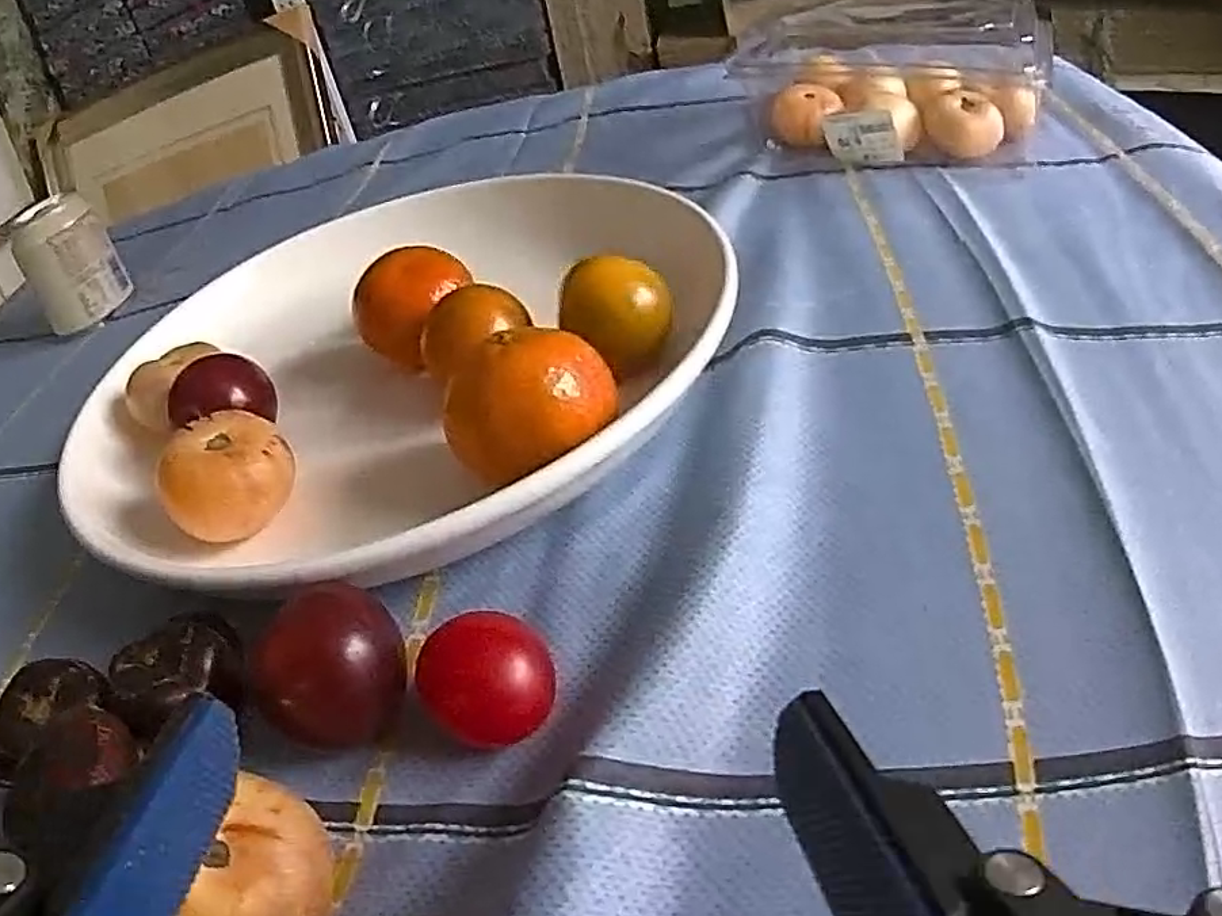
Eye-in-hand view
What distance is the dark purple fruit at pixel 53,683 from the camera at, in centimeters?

21.9 cm

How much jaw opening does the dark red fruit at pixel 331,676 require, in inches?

1.4 in

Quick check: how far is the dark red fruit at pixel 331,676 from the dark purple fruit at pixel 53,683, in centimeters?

10.3 cm

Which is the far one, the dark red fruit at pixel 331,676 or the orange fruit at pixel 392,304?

the orange fruit

